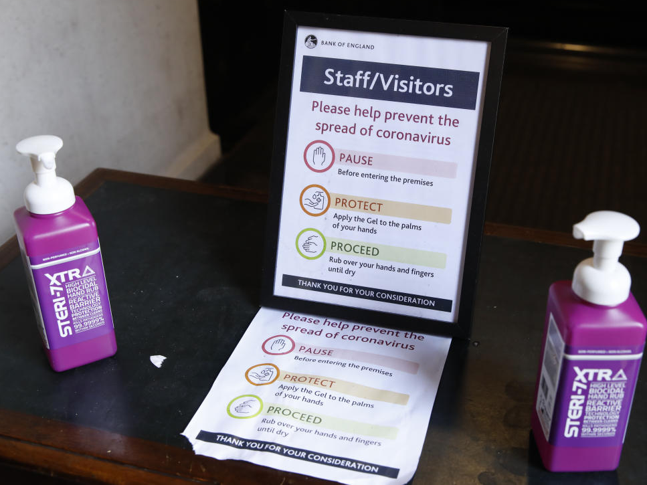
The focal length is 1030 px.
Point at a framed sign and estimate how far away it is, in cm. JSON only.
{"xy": [381, 169], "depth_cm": 104.0}
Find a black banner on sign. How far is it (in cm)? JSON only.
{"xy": [298, 454], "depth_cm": 91.0}
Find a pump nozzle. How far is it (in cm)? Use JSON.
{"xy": [605, 258], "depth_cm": 84.7}
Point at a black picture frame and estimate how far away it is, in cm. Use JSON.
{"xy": [477, 176], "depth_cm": 101.3}
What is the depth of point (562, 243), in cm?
120.9
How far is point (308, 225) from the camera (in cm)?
107.1
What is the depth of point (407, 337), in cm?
104.8
